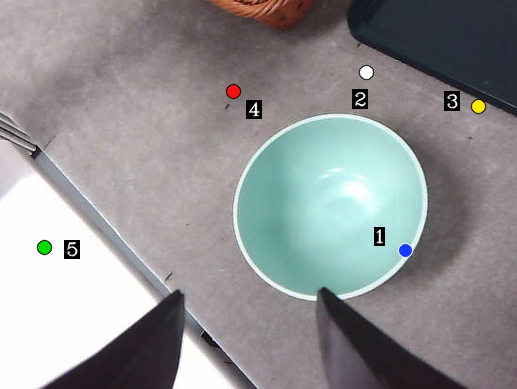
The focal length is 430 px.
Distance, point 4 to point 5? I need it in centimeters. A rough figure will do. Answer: I'd say 24 centimetres.
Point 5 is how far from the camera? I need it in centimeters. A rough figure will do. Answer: I'd say 41 centimetres.
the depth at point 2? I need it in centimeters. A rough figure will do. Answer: Around 34 centimetres.
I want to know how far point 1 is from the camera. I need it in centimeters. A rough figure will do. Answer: 25 centimetres.
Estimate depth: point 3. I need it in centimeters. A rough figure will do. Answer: I'd estimate 30 centimetres.
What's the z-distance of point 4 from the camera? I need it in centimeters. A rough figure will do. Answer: Point 4 sits about 39 centimetres away.
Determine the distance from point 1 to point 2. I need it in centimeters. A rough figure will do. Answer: Just about 16 centimetres.
